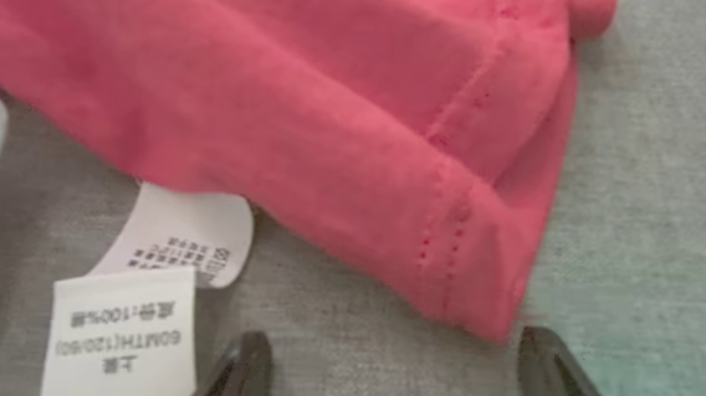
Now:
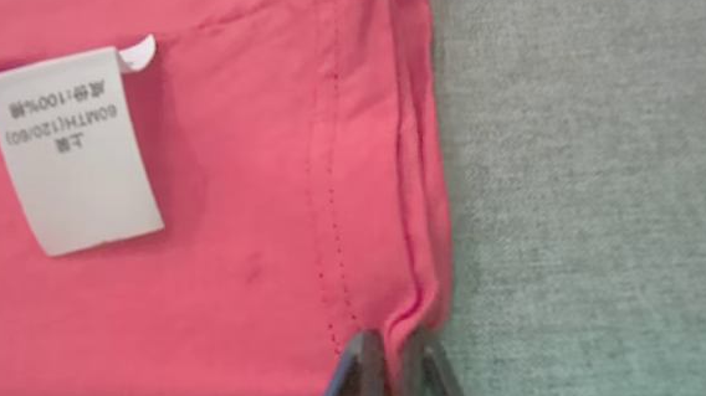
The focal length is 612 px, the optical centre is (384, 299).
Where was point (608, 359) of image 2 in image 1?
[663, 114]
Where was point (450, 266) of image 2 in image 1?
moved
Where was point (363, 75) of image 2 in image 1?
out of view
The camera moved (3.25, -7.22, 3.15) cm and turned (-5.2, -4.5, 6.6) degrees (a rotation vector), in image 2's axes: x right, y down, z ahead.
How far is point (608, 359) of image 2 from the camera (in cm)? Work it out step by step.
Match in image 1: (663, 114)
Lens distortion: small
Without the rotation = (663, 114) rotated by (5.2, 4.5, -6.6) degrees = (706, 6)
Parallax in y = 6 - 359 = -353 px
Pixels from centre = 6 - 299 = -293 px
Depth = (focal length × move down - pixels from centre × move ahead) / parallax = (612 × (-7.22) - (-293) × 3.15) / (-353) = (-4418.64 - (-922.95)) / (-353) = -3495.69 / (-353) = 9.9 cm
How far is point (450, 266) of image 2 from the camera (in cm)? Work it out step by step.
Match in image 1: it moved, so can't triangulate
Estimated depth ≈ 10.6 cm
